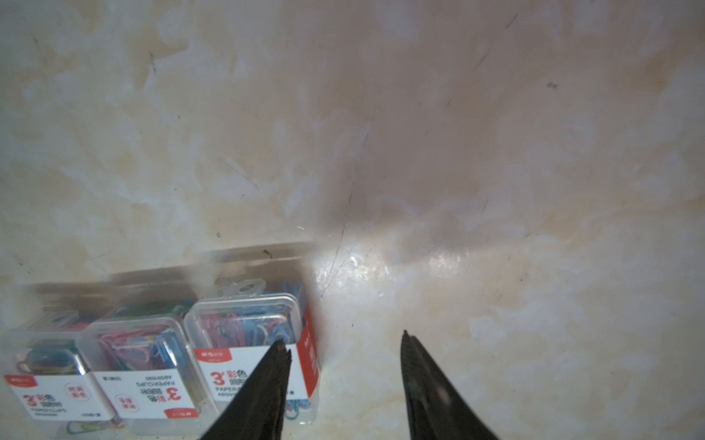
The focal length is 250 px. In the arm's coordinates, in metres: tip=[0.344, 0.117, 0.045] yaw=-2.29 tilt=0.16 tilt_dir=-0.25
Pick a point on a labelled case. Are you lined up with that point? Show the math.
Labelled case: at (233, 324)
Spot straight below the gripper: (351, 294)
Gap right in the image ~ -0.053 m
Gap up in the image ~ -0.002 m
Image right, in the arm's axes = (cos(yaw), sin(yaw)) = (cos(-2.29), sin(-2.29)) = (-0.659, -0.752)
Image up, in the arm's axes = (-sin(yaw), cos(yaw)) = (0.752, -0.659)
Move = gap right * image right + gap up * image up = -0.053 * (-0.659, -0.752) + (-0.002) * (0.752, -0.659) = (0.033, 0.041) m
Target = tip + move = (0.344, 0.117) + (0.033, 0.041) = (0.377, 0.158) m
Length of the move = sqrt(0.033**2 + 0.041**2) = 0.053 m
Lined up (within 0.02 m)? 0.053 >= 0.02, so no
